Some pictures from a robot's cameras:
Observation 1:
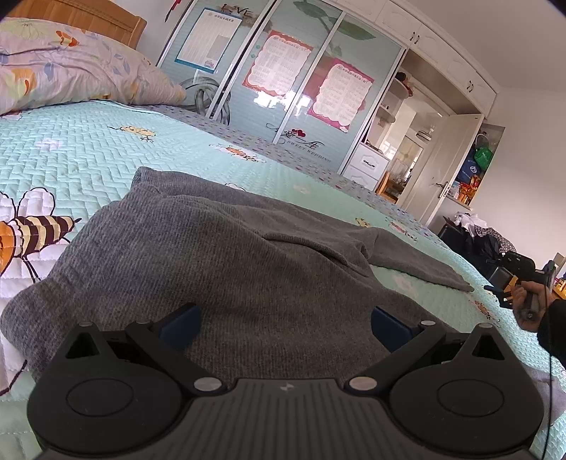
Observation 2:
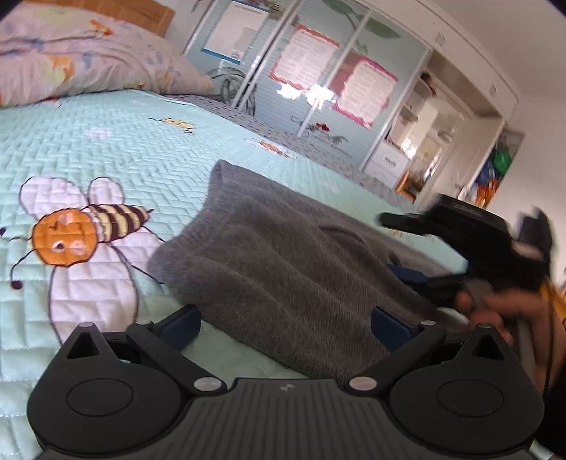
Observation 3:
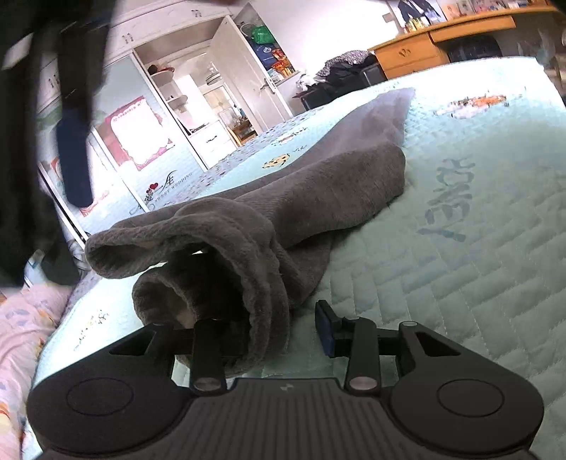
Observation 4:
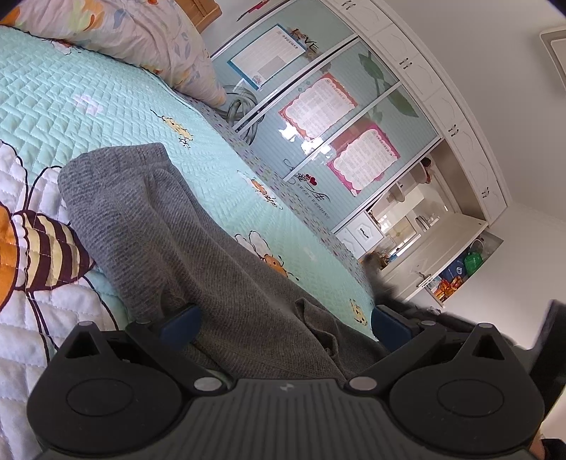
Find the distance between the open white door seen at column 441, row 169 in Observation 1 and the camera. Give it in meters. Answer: 2.67 metres
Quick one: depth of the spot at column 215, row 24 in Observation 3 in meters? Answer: 2.30 metres
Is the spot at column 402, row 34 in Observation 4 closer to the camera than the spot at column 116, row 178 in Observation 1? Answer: No
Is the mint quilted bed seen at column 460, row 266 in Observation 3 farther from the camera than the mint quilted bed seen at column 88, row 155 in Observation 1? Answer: No
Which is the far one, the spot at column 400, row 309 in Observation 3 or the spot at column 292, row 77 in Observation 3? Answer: The spot at column 292, row 77 in Observation 3
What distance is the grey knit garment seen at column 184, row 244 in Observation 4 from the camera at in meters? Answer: 0.16 metres
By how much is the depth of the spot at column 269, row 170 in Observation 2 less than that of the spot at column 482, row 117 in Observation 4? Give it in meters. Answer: 1.49 metres
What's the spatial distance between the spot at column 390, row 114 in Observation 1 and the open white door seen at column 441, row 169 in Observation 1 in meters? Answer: 0.91 metres
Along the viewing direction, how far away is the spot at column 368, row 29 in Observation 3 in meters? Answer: 1.62 metres
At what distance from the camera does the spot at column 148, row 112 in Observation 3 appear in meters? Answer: 2.02 metres
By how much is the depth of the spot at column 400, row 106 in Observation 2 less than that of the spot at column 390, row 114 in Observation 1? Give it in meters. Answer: 0.34 metres
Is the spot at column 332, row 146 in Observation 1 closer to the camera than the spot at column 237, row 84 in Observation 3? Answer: Yes
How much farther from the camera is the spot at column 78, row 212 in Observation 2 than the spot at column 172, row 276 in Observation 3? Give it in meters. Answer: 0.04 metres
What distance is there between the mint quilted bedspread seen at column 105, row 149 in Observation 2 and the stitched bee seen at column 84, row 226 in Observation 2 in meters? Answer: 0.18 metres
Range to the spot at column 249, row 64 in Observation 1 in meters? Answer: 2.00 metres
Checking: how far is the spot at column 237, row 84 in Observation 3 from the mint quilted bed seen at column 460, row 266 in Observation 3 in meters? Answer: 3.58 metres
